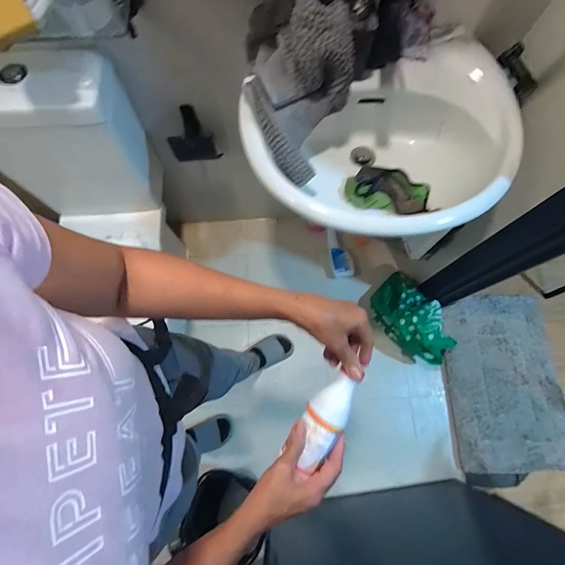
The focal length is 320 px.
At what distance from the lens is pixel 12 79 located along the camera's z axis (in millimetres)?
633

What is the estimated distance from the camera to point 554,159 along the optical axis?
662 mm

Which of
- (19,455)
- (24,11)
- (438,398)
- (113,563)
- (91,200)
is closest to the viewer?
(19,455)

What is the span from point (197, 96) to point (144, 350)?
886mm

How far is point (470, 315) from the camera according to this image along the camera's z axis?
1246 millimetres

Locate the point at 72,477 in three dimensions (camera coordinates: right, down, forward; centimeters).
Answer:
(-11.2, 10.4, 17.1)

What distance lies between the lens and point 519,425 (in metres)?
1.117

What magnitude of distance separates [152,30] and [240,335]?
973mm

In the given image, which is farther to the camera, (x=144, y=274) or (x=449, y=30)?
(x=449, y=30)

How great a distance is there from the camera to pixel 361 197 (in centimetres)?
70.7

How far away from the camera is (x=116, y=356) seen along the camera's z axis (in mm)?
231

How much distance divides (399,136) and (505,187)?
0.261 metres

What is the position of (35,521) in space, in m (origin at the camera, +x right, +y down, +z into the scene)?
(-0.115, 0.111, 0.149)

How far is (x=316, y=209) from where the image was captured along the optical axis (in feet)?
1.909

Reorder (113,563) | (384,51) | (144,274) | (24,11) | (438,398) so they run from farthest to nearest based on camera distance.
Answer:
(438,398) > (384,51) > (24,11) > (144,274) > (113,563)

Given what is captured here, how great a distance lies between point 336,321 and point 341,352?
0.158 feet

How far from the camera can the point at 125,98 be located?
767 mm

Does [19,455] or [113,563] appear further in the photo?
[113,563]

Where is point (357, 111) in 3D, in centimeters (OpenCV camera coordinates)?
(16.1, -36.8, 69.1)

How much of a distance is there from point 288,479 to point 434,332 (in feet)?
2.750

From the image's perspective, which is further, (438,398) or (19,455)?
(438,398)

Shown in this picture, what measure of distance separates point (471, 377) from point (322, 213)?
983 mm

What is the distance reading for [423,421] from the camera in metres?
1.162
